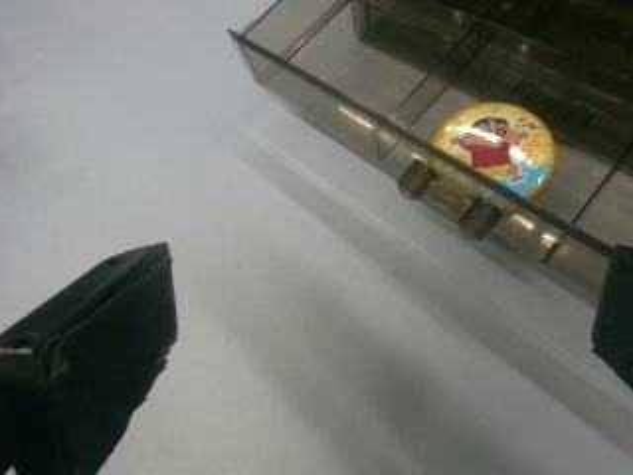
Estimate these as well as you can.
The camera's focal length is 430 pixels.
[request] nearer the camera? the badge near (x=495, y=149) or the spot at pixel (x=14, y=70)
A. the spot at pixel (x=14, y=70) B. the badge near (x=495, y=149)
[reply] B
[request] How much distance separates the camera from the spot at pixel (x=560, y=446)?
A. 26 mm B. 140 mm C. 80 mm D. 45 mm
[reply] B
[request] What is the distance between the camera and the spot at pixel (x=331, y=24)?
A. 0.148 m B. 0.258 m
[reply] B
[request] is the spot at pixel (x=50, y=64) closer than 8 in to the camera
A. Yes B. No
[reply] B
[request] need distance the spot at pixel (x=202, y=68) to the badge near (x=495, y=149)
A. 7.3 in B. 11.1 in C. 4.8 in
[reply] A
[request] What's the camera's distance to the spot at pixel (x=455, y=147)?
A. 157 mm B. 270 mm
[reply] A
